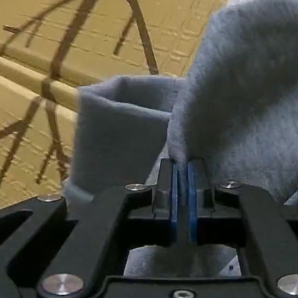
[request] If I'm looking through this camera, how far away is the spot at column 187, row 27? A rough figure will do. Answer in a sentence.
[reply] Measured from the camera, the spot at column 187, row 27 is 28 cm away.
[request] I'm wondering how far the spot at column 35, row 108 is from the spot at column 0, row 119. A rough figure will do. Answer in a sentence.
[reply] Measured point to point, the spot at column 0, row 119 and the spot at column 35, row 108 are 4 cm apart.
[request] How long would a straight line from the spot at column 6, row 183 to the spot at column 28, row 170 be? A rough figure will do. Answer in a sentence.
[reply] The distance separating the spot at column 6, row 183 and the spot at column 28, row 170 is roughly 3 cm.
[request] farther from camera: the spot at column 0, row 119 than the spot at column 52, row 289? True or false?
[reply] true
